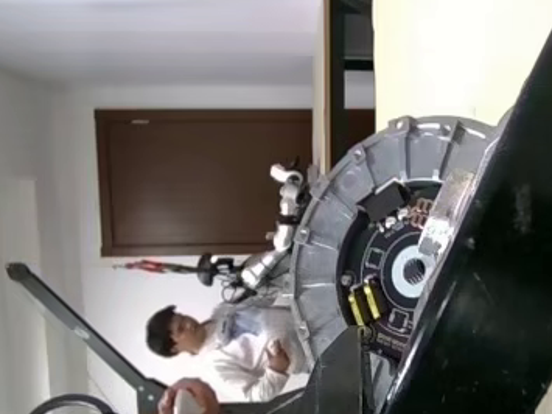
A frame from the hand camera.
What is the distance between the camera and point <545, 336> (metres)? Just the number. 0.058
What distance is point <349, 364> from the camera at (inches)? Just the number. 3.2
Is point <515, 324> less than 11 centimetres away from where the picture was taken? yes
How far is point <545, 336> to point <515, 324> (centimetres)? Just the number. 0.3
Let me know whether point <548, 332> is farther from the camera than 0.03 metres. yes
